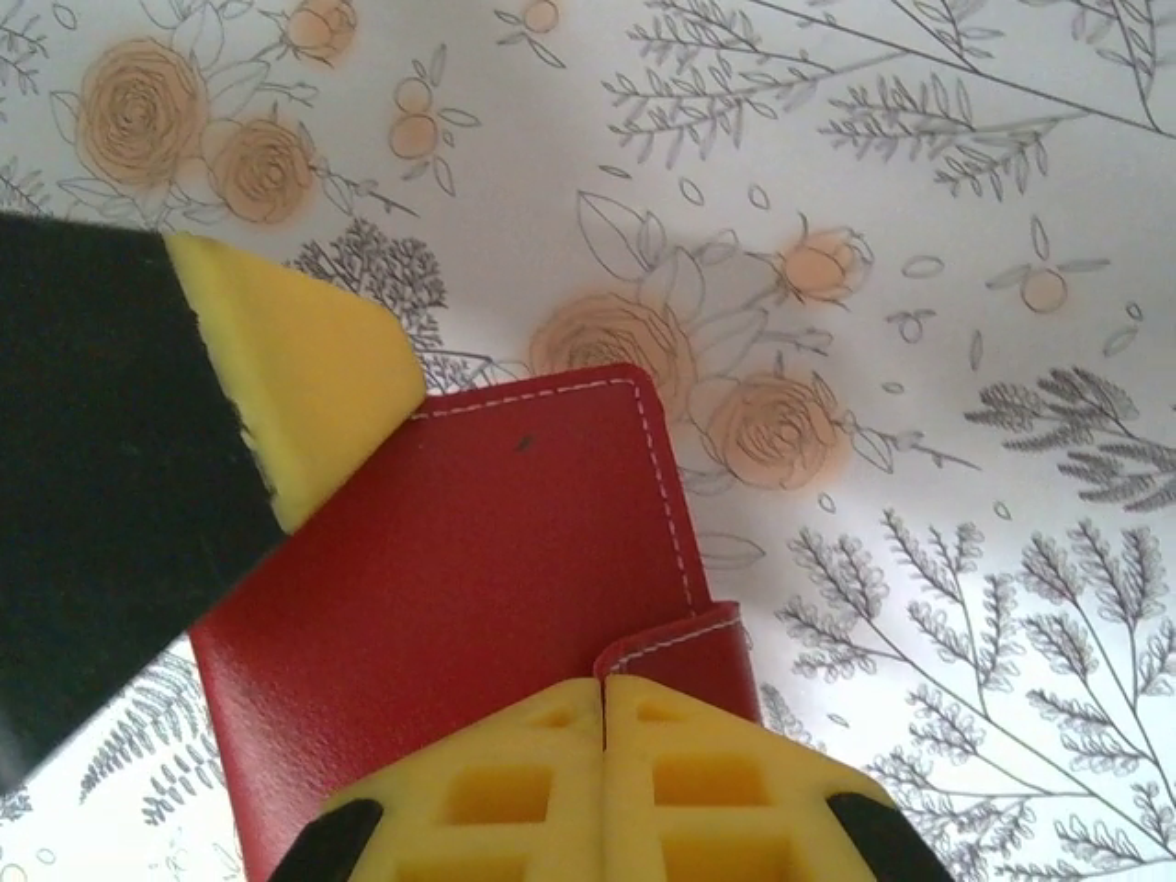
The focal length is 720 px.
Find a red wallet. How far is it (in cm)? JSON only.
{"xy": [508, 552], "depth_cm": 10.4}
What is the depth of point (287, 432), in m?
0.080
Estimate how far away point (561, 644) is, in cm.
10.2
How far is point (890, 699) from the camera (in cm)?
16.4
